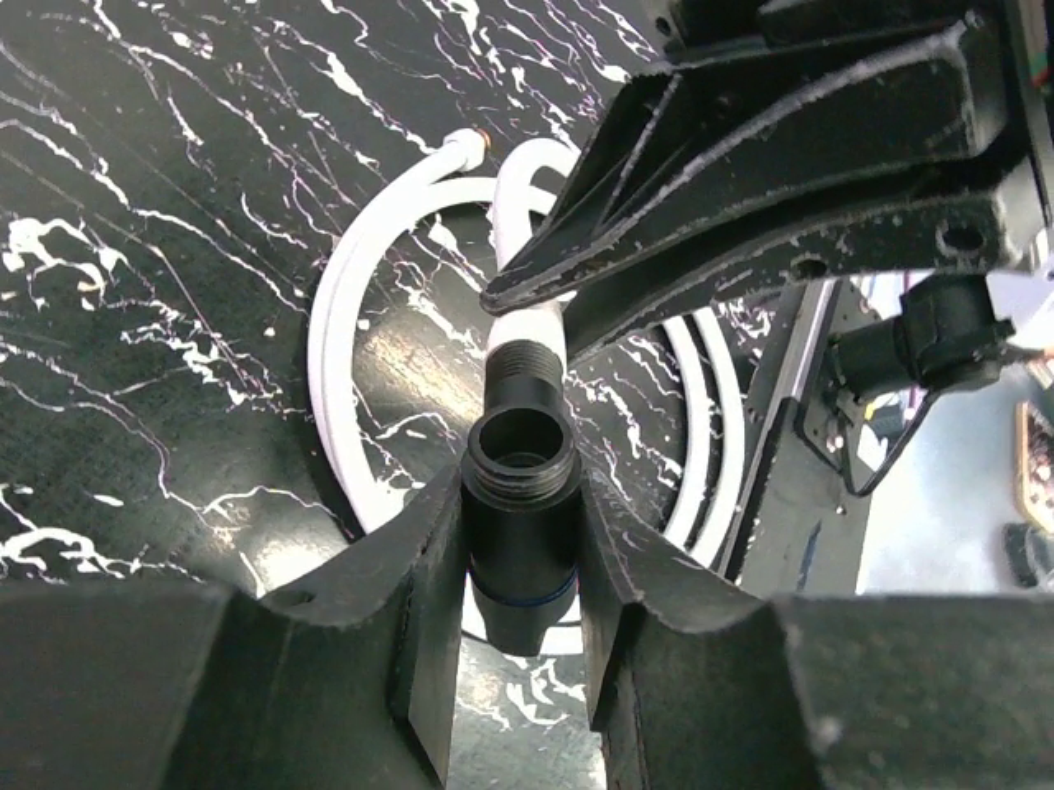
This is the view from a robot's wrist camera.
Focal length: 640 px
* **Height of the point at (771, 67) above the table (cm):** 24.6
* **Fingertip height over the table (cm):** 18.6
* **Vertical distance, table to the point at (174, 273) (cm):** 0.0
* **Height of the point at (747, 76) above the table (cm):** 23.9
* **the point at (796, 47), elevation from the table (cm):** 25.3
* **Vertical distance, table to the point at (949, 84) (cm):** 27.7
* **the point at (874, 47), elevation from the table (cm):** 26.7
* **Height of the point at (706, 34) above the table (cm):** 22.6
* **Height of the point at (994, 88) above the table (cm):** 28.0
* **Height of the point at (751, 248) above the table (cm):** 22.7
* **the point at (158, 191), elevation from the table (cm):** 0.0
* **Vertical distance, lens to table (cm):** 31.3
